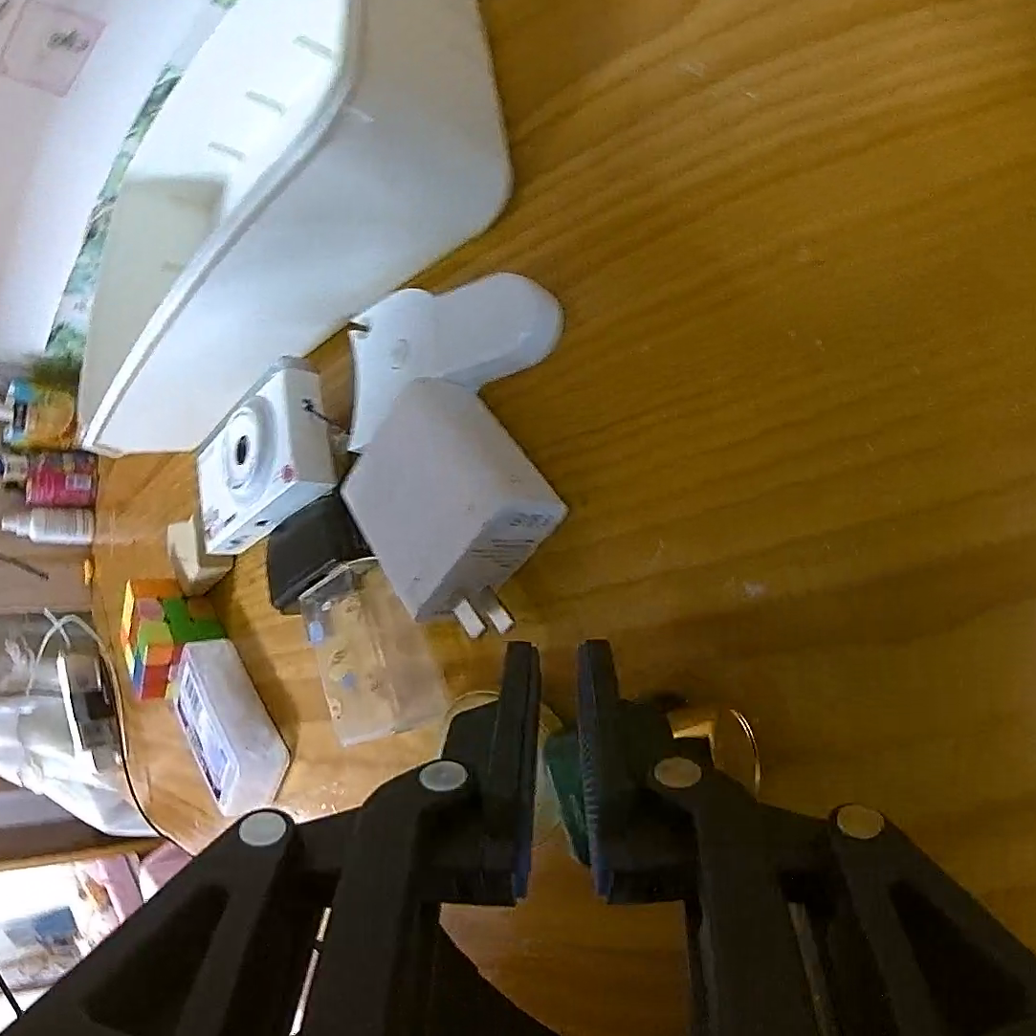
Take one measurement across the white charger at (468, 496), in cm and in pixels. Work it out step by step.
Actual size: about 5.6 cm
Endpoints: (381, 568), (522, 452)
Apparent size = sqrt((522 - 381)^2 + (568 - 452)^2) = 183 px
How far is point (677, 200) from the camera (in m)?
0.16
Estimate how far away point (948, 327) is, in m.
0.12
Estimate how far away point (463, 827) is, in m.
0.07
